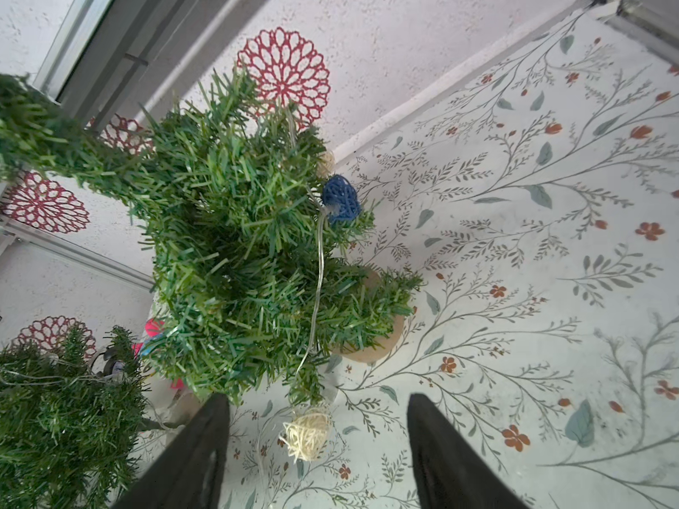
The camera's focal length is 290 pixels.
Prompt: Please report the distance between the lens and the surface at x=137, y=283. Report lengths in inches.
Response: 34.4 inches

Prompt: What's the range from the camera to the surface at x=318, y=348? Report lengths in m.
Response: 0.233 metres

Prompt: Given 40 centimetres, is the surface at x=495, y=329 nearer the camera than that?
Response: Yes

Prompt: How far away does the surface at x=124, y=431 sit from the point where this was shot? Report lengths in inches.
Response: 12.9 inches

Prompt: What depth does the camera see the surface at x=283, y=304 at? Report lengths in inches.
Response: 7.4 inches

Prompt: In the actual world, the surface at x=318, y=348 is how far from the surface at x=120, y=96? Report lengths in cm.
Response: 42.5 centimetres

